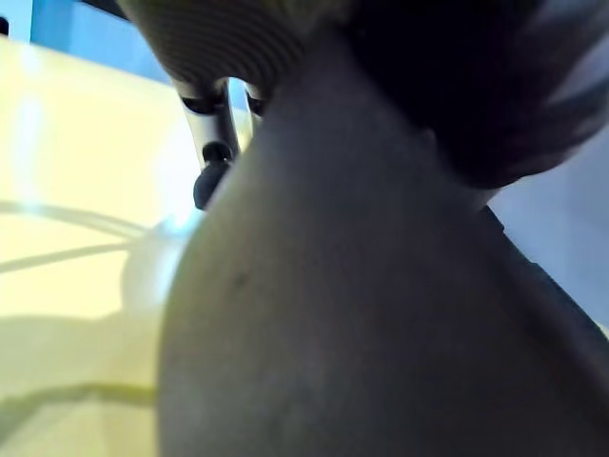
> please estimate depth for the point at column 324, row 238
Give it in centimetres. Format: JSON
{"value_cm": 5.1}
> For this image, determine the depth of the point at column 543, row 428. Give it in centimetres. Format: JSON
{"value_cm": 3.8}
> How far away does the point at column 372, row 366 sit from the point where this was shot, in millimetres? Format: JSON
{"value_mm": 44}
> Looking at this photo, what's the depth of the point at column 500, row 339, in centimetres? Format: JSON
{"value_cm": 4.3}
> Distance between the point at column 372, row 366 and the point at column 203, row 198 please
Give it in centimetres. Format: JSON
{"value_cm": 5.9}
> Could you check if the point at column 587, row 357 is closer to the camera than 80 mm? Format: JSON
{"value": true}
